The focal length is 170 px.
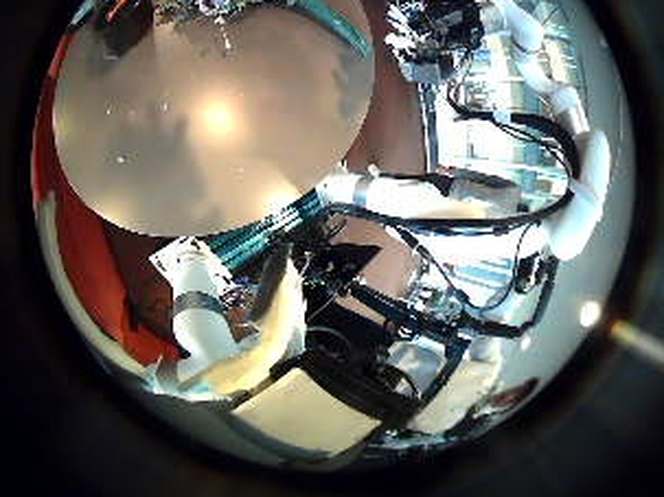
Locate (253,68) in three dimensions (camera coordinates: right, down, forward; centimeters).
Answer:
(-14.8, -28.5, 14.9)

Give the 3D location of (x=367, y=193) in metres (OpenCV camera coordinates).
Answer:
(0.083, -0.122, 0.369)

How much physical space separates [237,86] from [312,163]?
0.219 meters

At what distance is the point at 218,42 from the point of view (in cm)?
8.4

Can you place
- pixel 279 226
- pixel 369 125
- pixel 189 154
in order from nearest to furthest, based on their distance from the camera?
pixel 189 154, pixel 279 226, pixel 369 125

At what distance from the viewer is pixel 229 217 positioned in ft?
0.905

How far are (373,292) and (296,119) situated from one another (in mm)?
723

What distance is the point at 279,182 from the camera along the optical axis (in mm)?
304

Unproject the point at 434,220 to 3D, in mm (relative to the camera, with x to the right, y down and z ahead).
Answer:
(196, -39, 290)

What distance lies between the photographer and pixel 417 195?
294 mm

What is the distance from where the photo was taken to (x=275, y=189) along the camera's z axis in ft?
1.002

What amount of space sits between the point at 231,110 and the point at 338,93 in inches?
10.42

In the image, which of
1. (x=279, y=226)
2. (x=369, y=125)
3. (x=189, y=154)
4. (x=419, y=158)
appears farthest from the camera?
(x=419, y=158)

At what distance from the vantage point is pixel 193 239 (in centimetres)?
29.9

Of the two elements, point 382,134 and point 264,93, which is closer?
point 264,93

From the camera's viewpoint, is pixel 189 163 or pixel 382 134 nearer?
pixel 189 163

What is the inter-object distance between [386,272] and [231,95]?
310.0cm

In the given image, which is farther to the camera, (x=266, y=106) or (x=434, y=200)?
(x=434, y=200)

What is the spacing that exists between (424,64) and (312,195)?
41.8 cm

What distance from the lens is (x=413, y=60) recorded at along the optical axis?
0.129 metres

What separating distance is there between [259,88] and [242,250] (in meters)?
0.366

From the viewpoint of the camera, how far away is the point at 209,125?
0.172 meters

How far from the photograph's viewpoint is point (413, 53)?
0.118m
